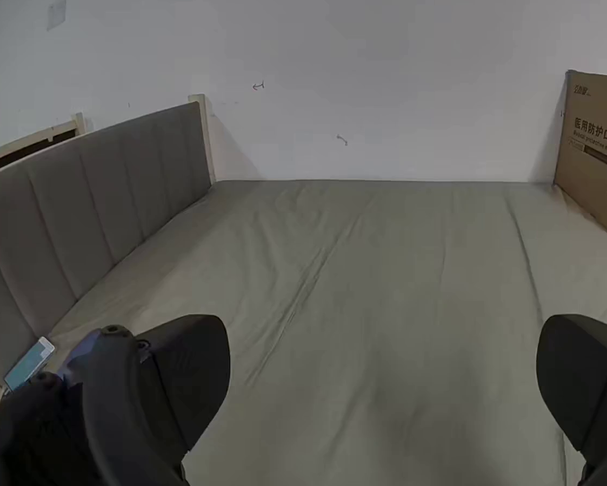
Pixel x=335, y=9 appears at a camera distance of 0.89 m.
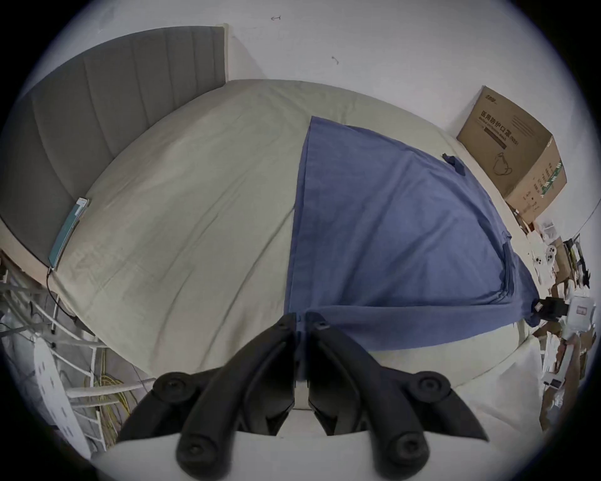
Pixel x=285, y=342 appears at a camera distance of 0.08 m.
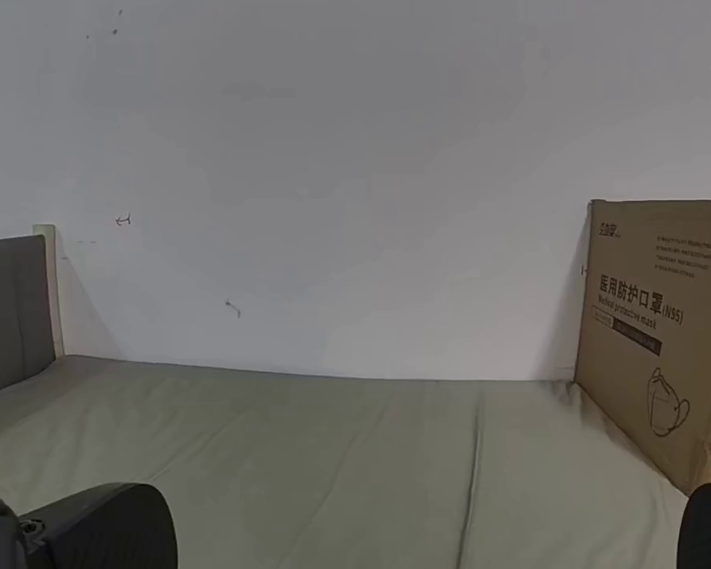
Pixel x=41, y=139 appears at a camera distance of 1.15 m.
